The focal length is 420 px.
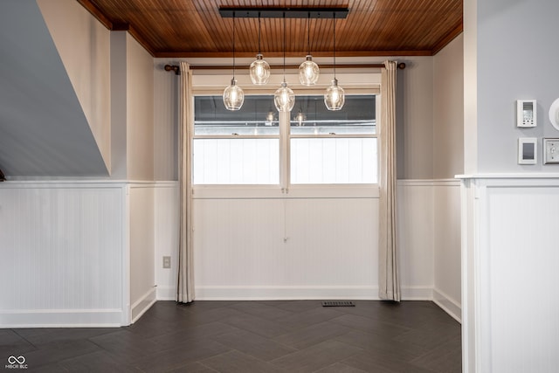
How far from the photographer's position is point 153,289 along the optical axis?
4426 millimetres

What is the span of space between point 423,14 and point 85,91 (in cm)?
283

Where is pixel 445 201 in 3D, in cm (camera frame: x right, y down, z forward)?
(165, 15, 413)

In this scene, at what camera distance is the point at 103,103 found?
357 centimetres

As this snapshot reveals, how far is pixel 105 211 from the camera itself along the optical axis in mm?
3678

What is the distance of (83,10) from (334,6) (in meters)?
1.97

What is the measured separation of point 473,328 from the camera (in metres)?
2.28

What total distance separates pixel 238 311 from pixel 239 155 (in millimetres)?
1667

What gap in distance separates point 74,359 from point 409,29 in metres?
3.90

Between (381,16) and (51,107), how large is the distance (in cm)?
277

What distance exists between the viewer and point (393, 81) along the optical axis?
439 cm

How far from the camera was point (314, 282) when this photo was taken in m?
4.50

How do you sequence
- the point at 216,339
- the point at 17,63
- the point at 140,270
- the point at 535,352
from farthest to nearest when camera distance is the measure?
the point at 140,270 > the point at 216,339 > the point at 17,63 > the point at 535,352

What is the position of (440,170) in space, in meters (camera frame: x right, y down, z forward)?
(1.65, -0.16, 4.28)

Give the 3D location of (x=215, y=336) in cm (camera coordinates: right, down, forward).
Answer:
(-52, 123, 340)

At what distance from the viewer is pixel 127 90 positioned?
3746mm

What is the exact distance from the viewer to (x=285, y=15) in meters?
3.52

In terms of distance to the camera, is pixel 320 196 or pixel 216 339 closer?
pixel 216 339

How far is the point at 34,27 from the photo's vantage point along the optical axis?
2.65m

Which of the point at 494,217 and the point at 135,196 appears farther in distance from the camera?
the point at 135,196

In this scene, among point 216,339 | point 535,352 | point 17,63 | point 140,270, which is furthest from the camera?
point 140,270

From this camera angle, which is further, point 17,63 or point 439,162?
point 439,162

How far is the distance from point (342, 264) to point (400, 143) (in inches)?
56.9
